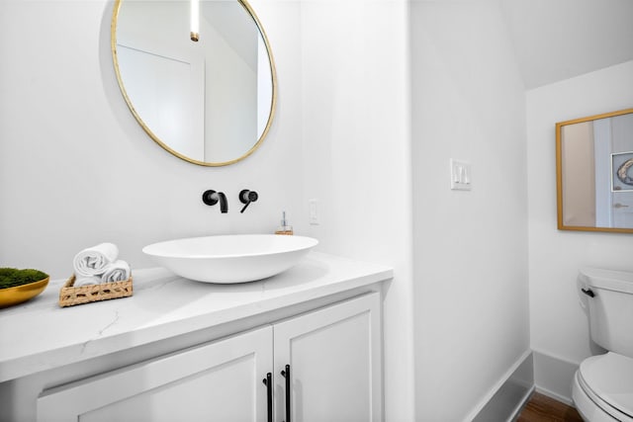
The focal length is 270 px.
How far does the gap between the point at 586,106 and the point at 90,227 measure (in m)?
2.28

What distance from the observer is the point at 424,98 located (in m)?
0.96

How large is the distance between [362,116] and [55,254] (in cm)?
109

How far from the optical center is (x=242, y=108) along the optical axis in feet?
3.87

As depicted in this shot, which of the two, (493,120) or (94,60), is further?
(493,120)

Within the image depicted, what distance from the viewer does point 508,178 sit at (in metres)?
1.45

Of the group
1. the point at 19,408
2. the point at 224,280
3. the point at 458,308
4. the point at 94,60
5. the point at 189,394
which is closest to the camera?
the point at 19,408

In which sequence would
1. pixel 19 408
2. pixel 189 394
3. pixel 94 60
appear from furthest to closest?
pixel 94 60, pixel 189 394, pixel 19 408

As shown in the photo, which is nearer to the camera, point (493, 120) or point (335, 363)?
point (335, 363)

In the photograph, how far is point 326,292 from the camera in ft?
2.45

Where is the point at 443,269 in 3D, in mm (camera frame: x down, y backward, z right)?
(222, -1036, 484)

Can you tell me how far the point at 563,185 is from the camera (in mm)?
1479

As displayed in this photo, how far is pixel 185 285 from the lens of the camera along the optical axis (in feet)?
2.49

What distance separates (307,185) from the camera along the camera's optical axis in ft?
4.36

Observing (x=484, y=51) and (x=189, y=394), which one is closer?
(x=189, y=394)

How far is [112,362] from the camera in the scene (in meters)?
0.49

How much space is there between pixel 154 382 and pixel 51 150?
2.45 ft

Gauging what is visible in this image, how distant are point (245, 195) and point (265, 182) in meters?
0.14

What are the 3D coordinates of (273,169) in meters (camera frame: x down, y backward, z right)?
(-0.19, -1.27, -0.20)

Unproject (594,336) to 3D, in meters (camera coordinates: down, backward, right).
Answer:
(0.60, -1.29, 1.32)

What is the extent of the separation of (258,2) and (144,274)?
123 centimetres

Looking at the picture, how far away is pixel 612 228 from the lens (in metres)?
1.33

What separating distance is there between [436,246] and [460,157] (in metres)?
0.40
